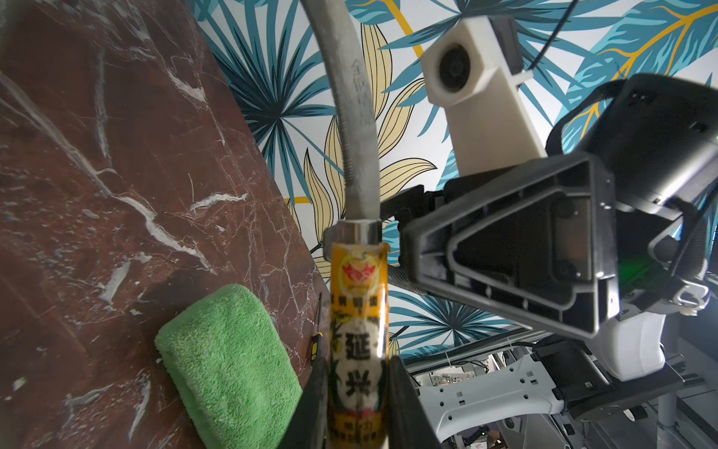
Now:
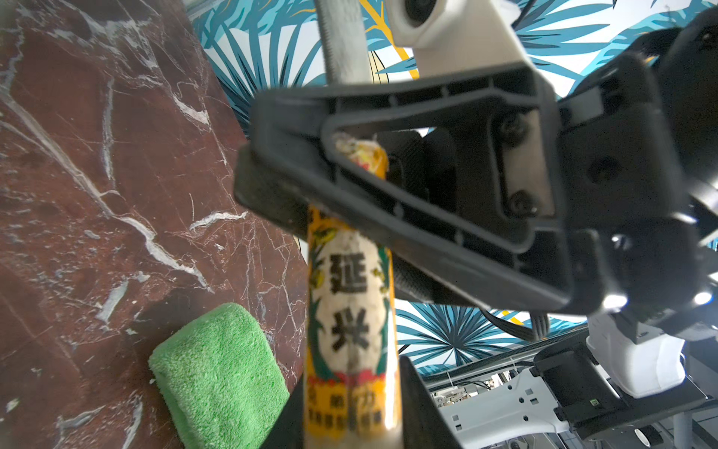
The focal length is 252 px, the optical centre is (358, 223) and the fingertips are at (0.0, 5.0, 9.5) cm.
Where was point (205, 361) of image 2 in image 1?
[211, 341]
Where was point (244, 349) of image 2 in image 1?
[249, 329]
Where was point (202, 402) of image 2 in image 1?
[209, 380]
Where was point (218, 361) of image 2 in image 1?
[224, 341]
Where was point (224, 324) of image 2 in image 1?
[228, 305]
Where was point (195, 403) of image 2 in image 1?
[202, 381]
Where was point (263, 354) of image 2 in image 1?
[268, 334]
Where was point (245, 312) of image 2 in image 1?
[249, 293]
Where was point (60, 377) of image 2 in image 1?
[66, 356]
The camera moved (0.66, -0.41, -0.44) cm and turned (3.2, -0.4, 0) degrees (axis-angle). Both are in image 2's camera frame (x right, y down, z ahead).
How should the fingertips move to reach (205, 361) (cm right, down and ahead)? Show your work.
In image 1: (211, 341)
Lens distortion: small
Without the rotation = (211, 341) rotated by (-3.2, 0.4, 0) degrees = (209, 358)
Shift in x = 209 - 205 = 4 px, too small to triangulate
Depth by eye ≈ 19.5 cm
Right of the camera ≈ -11.9 cm
Down from the camera ≈ 10.0 cm
Offset = (right, down, depth) - fingertips = (-11.9, 10.0, 19.5) - (0.0, 5.0, 9.5) = (-11.9, 5.0, 10.0) cm
Between the fingers? no
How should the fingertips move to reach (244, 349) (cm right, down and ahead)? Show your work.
In image 1: (249, 329)
Lens distortion: small
Without the rotation = (249, 329) rotated by (-3.2, 0.4, 0) degrees = (248, 346)
Shift in x = 248 - 244 = 4 px, too small to triangulate
Depth by eye ≈ 22.2 cm
Right of the camera ≈ -10.1 cm
Down from the camera ≈ 10.4 cm
Offset = (right, down, depth) - fingertips = (-10.1, 10.4, 22.2) - (0.0, 5.0, 9.5) = (-10.1, 5.4, 12.7) cm
Between the fingers? no
